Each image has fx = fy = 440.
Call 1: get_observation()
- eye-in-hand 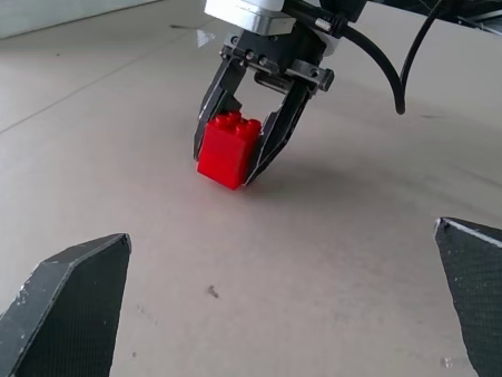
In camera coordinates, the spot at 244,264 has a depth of 25 cm.
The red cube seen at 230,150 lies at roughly 29 cm from the camera.
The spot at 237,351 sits 21 cm from the camera.
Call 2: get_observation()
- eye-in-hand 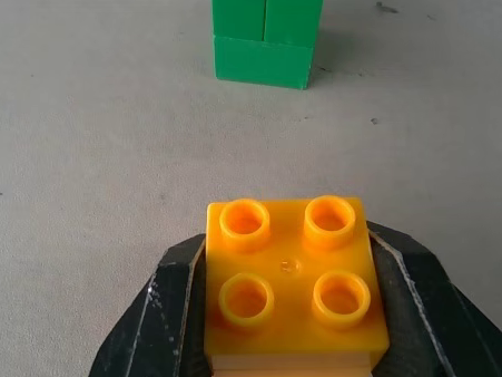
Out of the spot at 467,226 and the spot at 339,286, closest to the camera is the spot at 339,286.
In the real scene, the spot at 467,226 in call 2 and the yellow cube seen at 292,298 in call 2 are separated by 7 cm, point to point.
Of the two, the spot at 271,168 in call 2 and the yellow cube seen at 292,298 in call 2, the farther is the spot at 271,168 in call 2.
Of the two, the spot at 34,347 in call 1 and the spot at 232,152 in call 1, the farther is the spot at 232,152 in call 1.
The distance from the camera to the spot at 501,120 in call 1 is 43 cm.
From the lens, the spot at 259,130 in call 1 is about 29 cm away.
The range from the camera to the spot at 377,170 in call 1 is 34 cm.
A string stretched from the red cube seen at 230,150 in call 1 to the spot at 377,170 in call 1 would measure 12 cm.
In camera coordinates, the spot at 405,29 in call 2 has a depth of 16 cm.
